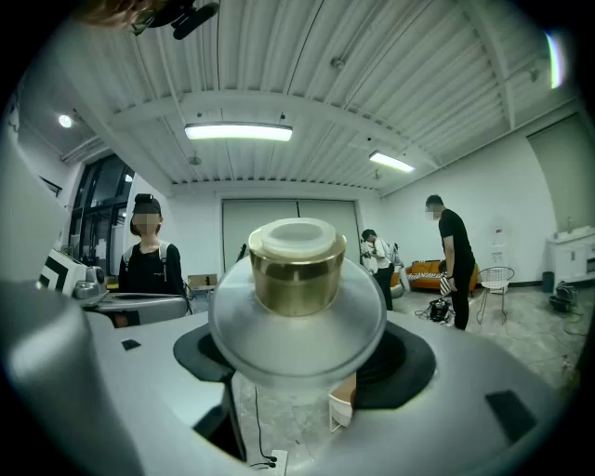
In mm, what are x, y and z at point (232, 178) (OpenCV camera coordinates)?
(-1347, -1208, 2595)

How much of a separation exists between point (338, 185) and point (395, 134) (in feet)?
6.257

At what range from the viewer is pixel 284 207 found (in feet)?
10.468

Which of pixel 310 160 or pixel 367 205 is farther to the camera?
pixel 367 205

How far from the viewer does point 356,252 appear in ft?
11.850

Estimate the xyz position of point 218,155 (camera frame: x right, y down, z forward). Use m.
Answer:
(-1.274, -1.299, 1.881)

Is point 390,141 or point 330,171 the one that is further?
point 330,171

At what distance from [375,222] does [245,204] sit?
11.160 feet

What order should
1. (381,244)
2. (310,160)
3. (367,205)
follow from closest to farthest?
(381,244) < (310,160) < (367,205)

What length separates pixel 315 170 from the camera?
272.5cm

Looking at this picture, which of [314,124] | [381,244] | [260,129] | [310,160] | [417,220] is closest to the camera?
[260,129]

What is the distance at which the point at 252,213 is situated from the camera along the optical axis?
116.37 inches

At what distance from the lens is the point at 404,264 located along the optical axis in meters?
3.281

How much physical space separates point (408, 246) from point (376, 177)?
212.0cm

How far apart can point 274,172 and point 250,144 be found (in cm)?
87.0

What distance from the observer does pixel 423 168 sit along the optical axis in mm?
2466

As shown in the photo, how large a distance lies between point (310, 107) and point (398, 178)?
3.164m

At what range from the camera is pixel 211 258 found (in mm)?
2435

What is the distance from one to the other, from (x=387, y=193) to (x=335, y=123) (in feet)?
9.633

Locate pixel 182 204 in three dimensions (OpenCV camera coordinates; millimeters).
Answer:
(-2381, -678, 2362)

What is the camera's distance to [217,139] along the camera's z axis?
1562 mm

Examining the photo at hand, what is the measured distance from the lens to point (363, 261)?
11.707 feet

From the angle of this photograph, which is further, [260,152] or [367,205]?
[367,205]
